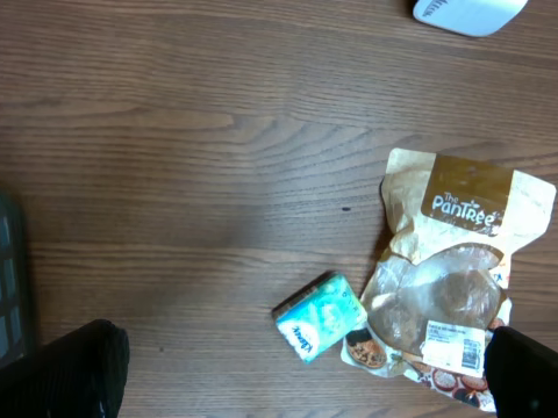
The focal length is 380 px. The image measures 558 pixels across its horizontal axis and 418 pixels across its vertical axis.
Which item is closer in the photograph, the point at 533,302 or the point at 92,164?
the point at 92,164

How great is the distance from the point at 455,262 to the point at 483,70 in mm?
206

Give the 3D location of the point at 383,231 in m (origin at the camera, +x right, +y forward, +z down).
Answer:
(0.105, 0.374, 0.023)

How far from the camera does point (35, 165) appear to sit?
0.336 metres

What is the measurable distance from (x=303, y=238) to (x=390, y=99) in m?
0.162

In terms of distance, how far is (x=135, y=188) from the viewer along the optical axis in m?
0.346

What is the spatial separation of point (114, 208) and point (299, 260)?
17.4 cm

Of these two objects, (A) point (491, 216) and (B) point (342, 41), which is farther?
(B) point (342, 41)

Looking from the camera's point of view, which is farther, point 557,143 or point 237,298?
point 557,143

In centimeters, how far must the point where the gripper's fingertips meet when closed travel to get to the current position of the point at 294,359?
29.8

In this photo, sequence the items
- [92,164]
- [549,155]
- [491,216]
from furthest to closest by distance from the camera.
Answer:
1. [549,155]
2. [92,164]
3. [491,216]

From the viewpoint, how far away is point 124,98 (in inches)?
13.42

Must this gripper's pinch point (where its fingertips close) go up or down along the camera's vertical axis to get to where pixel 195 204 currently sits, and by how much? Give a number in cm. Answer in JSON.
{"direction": "up", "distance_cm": 3.8}

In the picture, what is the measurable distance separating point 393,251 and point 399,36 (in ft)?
0.695

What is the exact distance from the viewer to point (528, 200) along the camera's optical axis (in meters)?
0.319

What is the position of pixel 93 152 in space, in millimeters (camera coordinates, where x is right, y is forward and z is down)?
(-162, 340, -49)

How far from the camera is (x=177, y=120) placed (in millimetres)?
346

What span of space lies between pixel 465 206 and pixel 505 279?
0.092 meters

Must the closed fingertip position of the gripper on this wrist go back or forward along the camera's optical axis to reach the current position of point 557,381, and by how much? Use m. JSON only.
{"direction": "back", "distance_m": 0.028}

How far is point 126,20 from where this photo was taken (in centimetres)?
33.7

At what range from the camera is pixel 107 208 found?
0.344m

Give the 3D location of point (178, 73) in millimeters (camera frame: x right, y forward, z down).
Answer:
(-90, 345, -122)

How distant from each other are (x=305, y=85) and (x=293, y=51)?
0.033 metres

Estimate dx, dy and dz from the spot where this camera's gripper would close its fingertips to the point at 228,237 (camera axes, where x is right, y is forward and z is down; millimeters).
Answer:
(-52, 262, -7)

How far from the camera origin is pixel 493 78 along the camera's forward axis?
14.91 inches

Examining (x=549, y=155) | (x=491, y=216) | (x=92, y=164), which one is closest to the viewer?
(x=491, y=216)

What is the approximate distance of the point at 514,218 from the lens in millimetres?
317
